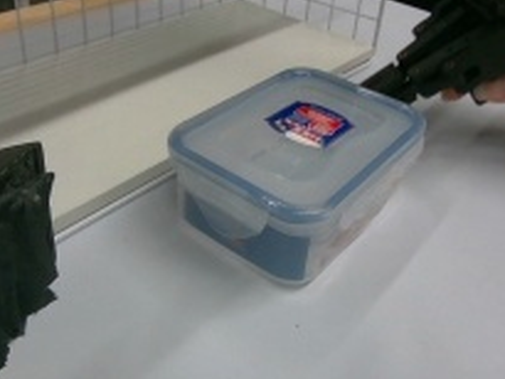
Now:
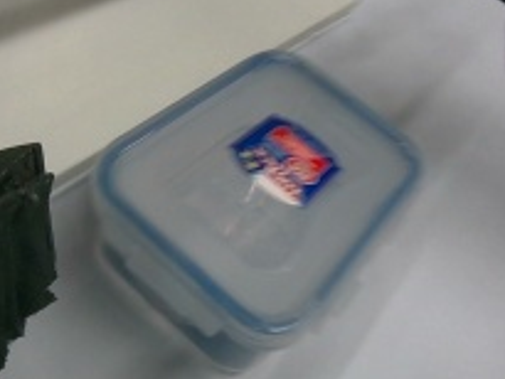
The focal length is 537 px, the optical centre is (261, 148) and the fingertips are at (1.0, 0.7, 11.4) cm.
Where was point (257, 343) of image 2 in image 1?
[295, 226]
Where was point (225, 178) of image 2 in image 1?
[264, 136]
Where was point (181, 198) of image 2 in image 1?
[232, 147]
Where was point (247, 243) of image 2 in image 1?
[283, 168]
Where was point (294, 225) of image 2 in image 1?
[318, 157]
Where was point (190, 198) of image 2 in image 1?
[239, 147]
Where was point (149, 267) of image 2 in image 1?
[212, 190]
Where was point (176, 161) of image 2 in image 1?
[226, 130]
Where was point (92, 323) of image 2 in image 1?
[176, 263]
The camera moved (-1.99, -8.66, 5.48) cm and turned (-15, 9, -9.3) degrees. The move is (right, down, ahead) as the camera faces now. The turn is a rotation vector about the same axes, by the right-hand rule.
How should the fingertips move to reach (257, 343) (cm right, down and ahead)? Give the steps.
Same point in image 1: (295, 226)
Lens distortion: small
Without the rotation = (295, 226) rotated by (15, -9, 9.3) degrees = (209, 82)
Shift in y = 82 - 343 = -261 px
Pixels from centre = 82 - 148 = -66 px
Depth = (focal length · move down - pixels from centre · move ahead) / shift = (537 · (-8.66) - (-66) · 5.48) / (-261) = (-4650.42 - (-361.68)) / (-261) = -4288.74 / (-261) = 16.4 cm
Right of the camera = (x - centre x) · depth / focal length = (257 - 261) · 16.4 / 537 = -0.1 cm
Down from the camera = (y - centre y) · depth / focal length = (343 - 148) · 16.4 / 537 = 6.0 cm
From the fingertips = (right, down, depth) - fingertips = (-0.1, 6.0, 16.4) - (1.0, 0.7, 11.4) = (-1.1, 5.3, 5.0) cm
Between the fingers? no
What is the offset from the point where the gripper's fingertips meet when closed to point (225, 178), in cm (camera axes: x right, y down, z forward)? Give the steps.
Same point in image 1: (264, 136)
Lens distortion: small
Without the rotation = (264, 136) rotated by (15, -9, 9.3) degrees = (191, -16)
Shift in y = -16 - 178 = -194 px
Pixels from centre = -16 - 148 = -164 px
Depth = (focal length · move down - pixels from centre · move ahead) / shift = (537 · (-8.66) - (-164) · 5.48) / (-194) = (-4650.42 - (-898.72)) / (-194) = -3751.7 / (-194) = 19.3 cm
Right of the camera = (x - centre x) · depth / focal length = (225 - 261) · 19.3 / 537 = -1.3 cm
Down from the camera = (y - centre y) · depth / focal length = (178 - 148) · 19.3 / 537 = 1.1 cm
From the fingertips = (right, down, depth) - fingertips = (-1.3, 1.1, 19.3) - (1.0, 0.7, 11.4) = (-2.3, 0.4, 7.9) cm
Between the fingers? no
